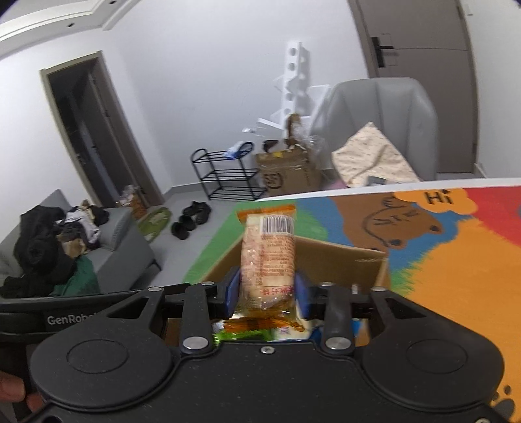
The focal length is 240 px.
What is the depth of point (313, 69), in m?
1.572
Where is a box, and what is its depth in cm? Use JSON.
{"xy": [288, 170], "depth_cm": 178.2}
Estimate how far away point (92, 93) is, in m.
2.056
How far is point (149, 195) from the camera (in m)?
2.754
